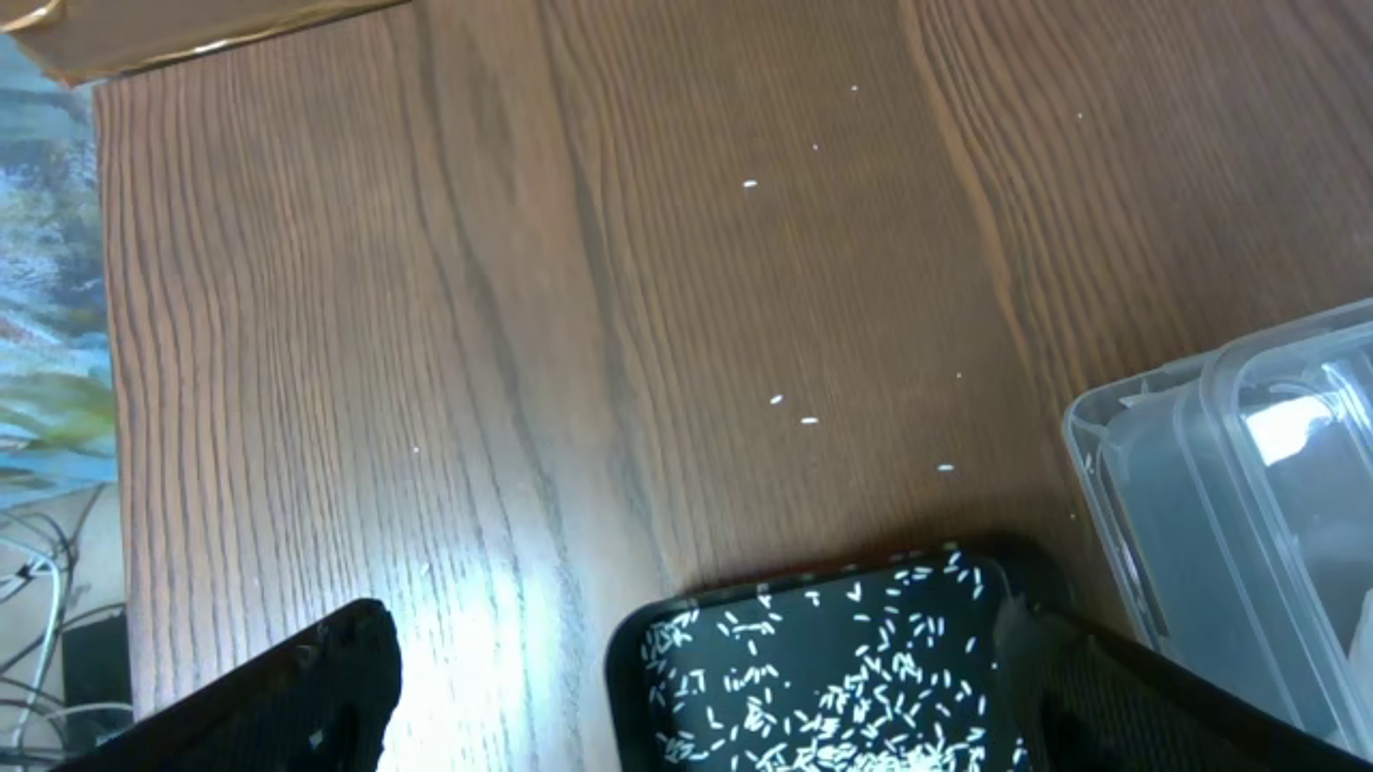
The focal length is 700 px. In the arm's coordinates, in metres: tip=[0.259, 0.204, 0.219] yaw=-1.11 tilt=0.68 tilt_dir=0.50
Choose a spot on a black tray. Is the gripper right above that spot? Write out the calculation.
Black tray: at (812, 644)
Where the gripper would land: (702, 569)
Error right in the picture ≈ 0.049 m
Error up in the picture ≈ -0.031 m
Picture right, in the arm's axes = (cos(yaw), sin(yaw)) = (cos(-1.11), sin(-1.11)) = (0.445, -0.896)
Picture up, in the arm's axes = (-sin(yaw), cos(yaw)) = (0.896, 0.445)
Move = error right × picture right + error up × picture up = 0.049 × (0.445, -0.896) + (-0.031) × (0.896, 0.445) = (-0.006, -0.058) m
Goal = tip + move = (0.259, 0.204) + (-0.006, -0.058) = (0.253, 0.146) m
Length of the move = √((-0.006)² + (-0.058)²) = 0.058 m
Lined up (within 0.02 m)? 0.058 ≥ 0.02, so no
